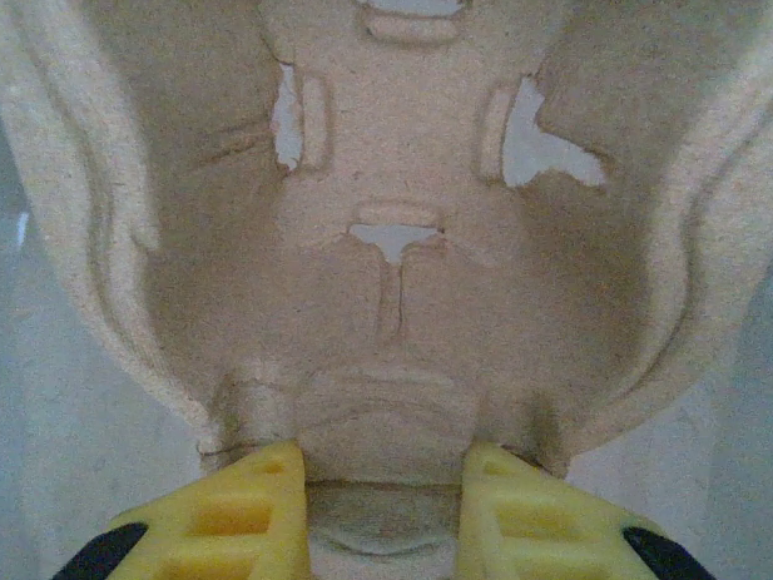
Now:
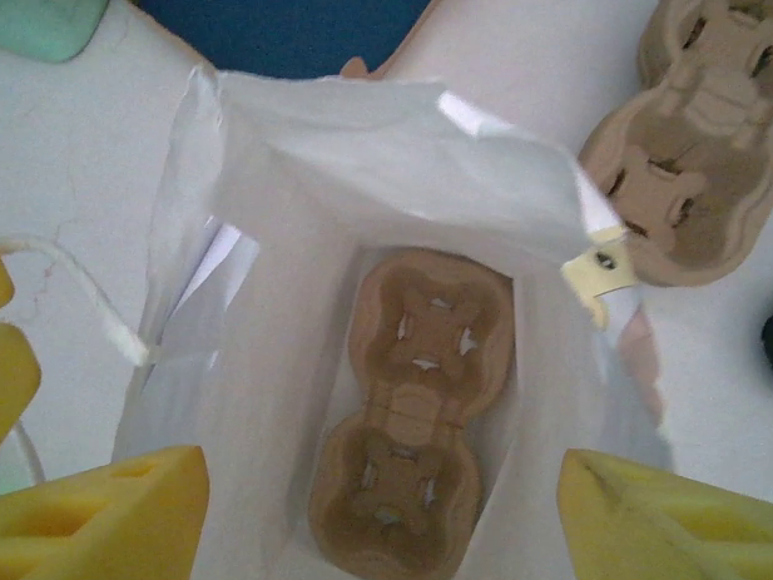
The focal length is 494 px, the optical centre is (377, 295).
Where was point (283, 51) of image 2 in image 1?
out of view
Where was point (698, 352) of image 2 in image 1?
hidden
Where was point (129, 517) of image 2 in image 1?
on the gripper
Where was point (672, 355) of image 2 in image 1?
hidden
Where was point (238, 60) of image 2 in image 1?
out of view
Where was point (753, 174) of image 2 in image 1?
out of view
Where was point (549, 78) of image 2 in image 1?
out of view
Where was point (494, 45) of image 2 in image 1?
out of view
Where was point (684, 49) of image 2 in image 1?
out of view
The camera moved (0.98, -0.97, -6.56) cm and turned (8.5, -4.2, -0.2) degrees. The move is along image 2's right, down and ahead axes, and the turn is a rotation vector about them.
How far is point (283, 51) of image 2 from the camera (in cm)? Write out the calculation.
Same point in image 1: out of view, so can't triangulate
Depth ≈ 38.7 cm
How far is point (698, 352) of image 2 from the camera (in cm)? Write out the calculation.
Same point in image 1: hidden, so can't triangulate
Depth ≈ 35.2 cm
